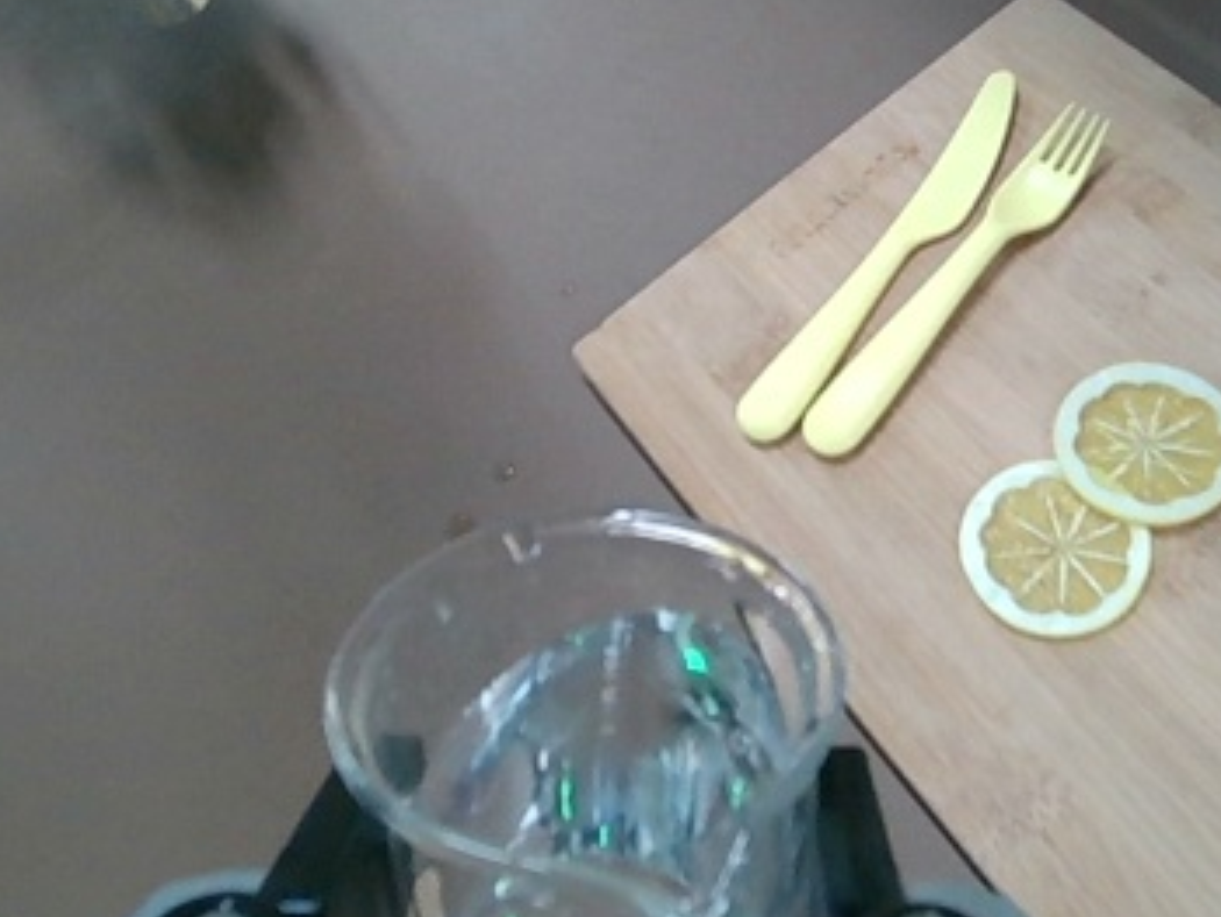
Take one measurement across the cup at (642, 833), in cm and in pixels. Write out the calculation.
Physical span ≈ 4.3 cm
Opposite edges: (388, 833), (814, 833)
Span in pixels = 814 - 388 = 426 px
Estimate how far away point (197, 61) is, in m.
0.707
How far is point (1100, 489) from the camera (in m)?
0.423
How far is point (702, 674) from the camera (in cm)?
15.8
